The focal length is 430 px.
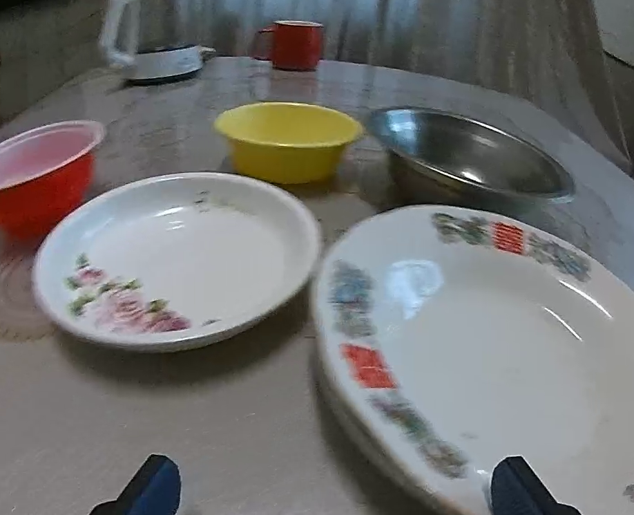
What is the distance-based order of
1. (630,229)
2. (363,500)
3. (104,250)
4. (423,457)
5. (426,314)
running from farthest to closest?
(630,229)
(104,250)
(426,314)
(363,500)
(423,457)

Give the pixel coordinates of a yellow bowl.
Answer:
(286, 140)

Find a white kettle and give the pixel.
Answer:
[152,36]

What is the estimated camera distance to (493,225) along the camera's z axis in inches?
9.50

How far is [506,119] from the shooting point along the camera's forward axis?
2.094 feet

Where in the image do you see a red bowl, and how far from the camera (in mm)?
(27, 182), 218 mm

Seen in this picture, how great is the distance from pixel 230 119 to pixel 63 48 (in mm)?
1946

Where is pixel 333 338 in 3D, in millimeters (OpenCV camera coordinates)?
(6, 29, 149)

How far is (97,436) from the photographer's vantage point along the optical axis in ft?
0.479

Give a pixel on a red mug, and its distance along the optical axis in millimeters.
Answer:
[293, 43], 664 millimeters

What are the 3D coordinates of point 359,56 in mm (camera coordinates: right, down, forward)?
(177, -913, 1749)

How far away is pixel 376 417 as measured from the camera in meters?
0.124

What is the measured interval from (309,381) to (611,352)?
6.54 inches

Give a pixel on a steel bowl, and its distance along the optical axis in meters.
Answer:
(469, 161), 0.374 meters

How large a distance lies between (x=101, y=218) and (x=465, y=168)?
0.306 metres

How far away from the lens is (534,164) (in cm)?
34.1

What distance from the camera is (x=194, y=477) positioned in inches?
5.48

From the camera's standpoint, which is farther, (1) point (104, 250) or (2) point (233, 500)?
(1) point (104, 250)

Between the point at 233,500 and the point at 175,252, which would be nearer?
the point at 233,500

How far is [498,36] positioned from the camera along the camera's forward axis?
153.1 cm

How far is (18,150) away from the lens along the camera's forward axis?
0.279 m

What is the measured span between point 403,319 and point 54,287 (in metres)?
0.176

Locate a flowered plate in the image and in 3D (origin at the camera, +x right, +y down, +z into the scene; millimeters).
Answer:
(179,265), at (-78, 2, 232)
